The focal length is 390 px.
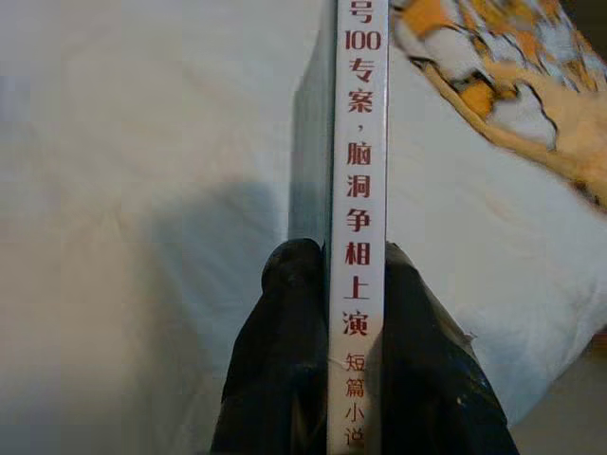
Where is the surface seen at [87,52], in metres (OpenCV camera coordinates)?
(-0.161, -0.130, 0.279)

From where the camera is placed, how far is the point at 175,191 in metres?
0.26

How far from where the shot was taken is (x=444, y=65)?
1.719 ft

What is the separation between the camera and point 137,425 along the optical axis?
7.57 inches

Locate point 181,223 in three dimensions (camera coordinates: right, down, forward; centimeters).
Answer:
(-8.3, -0.5, 25.3)

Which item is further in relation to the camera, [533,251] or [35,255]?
[533,251]

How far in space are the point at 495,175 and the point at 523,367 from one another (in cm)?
23.5

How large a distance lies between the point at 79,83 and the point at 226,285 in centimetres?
17.3

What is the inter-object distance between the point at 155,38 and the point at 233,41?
0.08 m

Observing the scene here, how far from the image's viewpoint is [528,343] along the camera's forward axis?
1.268ft

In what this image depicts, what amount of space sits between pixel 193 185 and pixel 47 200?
0.09 m

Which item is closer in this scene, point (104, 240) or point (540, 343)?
point (104, 240)

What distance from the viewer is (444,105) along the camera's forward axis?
0.51 meters

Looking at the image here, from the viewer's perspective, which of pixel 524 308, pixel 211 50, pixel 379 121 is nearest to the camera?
pixel 379 121

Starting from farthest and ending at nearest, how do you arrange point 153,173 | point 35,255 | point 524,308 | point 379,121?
1. point 524,308
2. point 153,173
3. point 35,255
4. point 379,121

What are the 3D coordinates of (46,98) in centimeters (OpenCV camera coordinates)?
(-16.9, -8.6, 24.7)

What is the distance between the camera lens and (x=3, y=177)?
21.2 centimetres

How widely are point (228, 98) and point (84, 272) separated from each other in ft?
0.61

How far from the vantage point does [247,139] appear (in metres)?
0.32

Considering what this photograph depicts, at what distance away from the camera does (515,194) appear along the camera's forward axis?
0.49 meters

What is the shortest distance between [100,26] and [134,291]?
0.22 m

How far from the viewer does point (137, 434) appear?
7.51 inches

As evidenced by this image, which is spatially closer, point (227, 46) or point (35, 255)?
point (35, 255)
